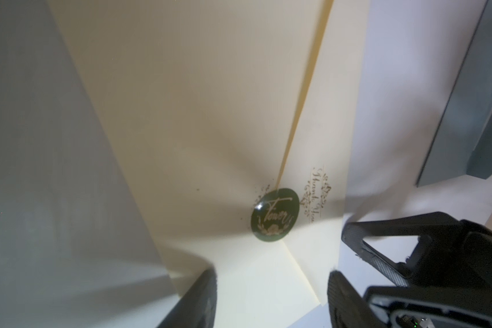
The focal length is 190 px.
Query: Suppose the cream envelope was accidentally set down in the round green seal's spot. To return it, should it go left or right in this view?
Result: Left
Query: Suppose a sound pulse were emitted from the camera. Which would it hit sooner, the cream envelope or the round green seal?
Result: The cream envelope
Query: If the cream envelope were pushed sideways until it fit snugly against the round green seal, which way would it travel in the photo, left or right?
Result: Right
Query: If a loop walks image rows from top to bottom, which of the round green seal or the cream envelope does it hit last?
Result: The round green seal
